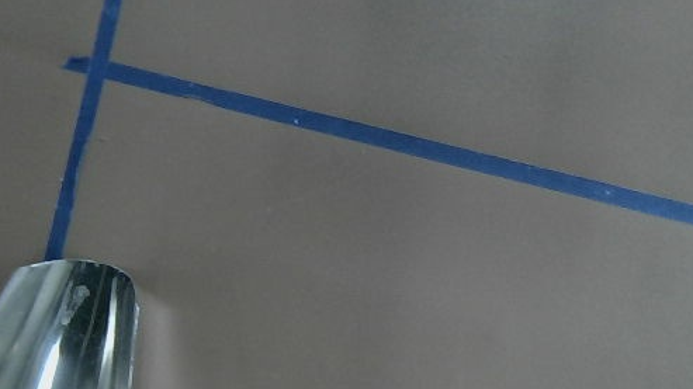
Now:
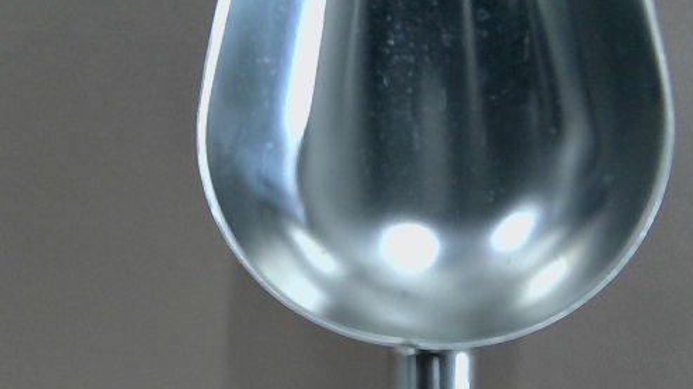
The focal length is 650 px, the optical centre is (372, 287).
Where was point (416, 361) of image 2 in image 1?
moved
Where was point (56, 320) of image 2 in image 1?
out of view
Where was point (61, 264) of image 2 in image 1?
out of view
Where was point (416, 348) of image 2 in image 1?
moved
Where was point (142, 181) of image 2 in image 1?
out of view
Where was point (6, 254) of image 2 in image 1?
out of view
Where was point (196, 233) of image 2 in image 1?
out of view
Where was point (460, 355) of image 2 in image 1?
moved
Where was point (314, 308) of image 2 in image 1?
moved
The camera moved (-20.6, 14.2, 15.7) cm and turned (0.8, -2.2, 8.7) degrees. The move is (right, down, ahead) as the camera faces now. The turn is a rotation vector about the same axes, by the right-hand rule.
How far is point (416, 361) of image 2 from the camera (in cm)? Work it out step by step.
In image 1: it moved, so can't triangulate
Depth ≈ 12.9 cm
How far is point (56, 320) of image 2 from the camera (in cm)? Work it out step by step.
In image 1: out of view, so can't triangulate
Depth ≈ 23.0 cm
